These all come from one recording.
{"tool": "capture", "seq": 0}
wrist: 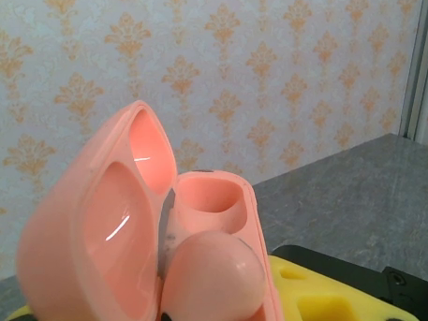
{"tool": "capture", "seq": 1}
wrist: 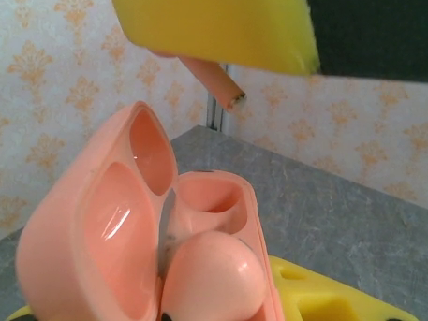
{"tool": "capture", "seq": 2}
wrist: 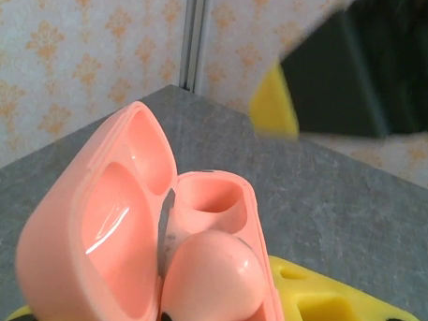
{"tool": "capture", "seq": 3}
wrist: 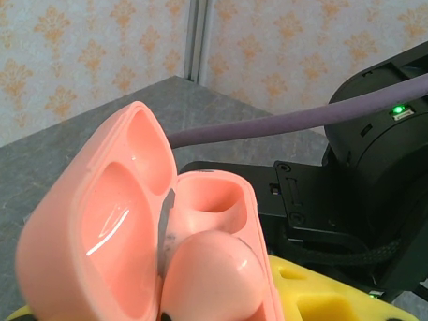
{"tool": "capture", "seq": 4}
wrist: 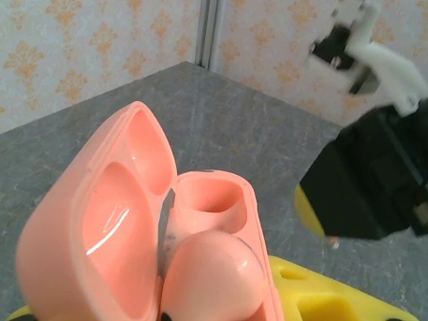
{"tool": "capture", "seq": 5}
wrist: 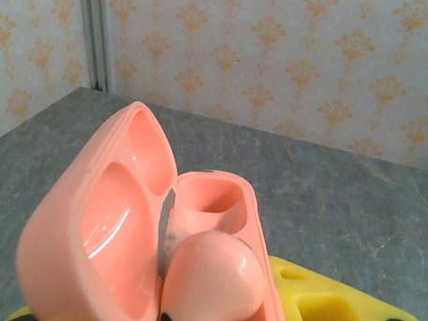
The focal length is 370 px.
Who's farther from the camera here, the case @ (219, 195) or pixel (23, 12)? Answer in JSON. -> {"answer": "pixel (23, 12)"}
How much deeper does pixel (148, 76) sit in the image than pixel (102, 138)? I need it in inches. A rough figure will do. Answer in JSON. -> {"answer_in": 27}
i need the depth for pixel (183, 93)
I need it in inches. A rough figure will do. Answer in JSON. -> {"answer_in": 29}
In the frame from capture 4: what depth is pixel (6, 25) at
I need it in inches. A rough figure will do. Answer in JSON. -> {"answer_in": 18}
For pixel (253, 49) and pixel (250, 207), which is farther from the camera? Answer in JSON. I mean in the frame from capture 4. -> {"answer": "pixel (253, 49)"}
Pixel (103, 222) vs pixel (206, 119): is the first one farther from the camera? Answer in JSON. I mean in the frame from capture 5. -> {"answer": false}
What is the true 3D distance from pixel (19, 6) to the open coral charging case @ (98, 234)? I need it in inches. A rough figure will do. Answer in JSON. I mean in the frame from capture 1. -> {"answer_in": 17}
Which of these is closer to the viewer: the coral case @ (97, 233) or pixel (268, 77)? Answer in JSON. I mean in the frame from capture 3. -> {"answer": "coral case @ (97, 233)"}
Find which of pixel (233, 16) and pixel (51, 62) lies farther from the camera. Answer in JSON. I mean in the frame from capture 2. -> {"answer": "pixel (233, 16)"}
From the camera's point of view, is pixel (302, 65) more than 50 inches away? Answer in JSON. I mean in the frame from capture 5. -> {"answer": false}
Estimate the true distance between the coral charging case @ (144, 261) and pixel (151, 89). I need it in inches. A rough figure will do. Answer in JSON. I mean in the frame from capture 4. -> {"answer_in": 26}
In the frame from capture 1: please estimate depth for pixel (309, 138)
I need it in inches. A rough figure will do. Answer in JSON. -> {"answer_in": 30}
